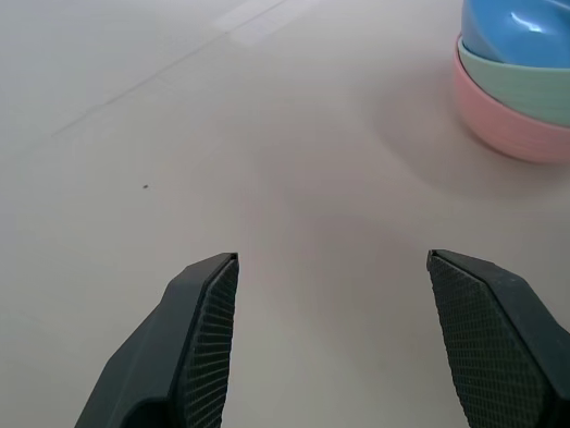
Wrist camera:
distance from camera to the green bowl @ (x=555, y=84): 21.4 centimetres
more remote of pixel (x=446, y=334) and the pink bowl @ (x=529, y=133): the pink bowl @ (x=529, y=133)
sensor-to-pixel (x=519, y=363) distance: 6.1 centimetres
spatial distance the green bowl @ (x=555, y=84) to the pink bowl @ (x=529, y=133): 3.5 centimetres
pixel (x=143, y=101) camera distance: 34.5 centimetres
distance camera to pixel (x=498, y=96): 24.2 centimetres
